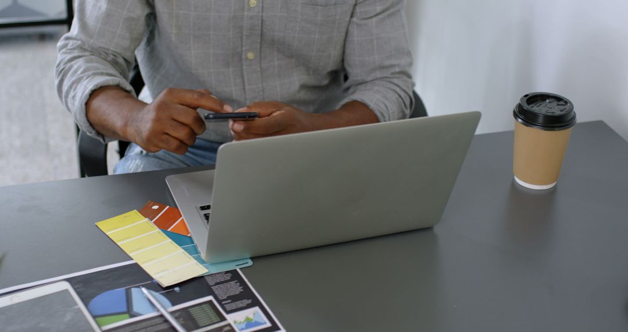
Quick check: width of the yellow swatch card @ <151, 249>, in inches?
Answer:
Around 1.9 in.
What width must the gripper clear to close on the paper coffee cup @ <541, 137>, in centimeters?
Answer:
Around 7.2 cm.
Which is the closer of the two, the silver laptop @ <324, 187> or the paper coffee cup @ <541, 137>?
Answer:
The silver laptop.
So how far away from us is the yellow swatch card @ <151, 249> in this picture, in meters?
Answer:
Around 1.238 m.
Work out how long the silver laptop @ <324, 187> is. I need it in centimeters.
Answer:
Around 34.5 cm.
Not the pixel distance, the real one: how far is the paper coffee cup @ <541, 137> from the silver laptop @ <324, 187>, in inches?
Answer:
Around 14.1 in.
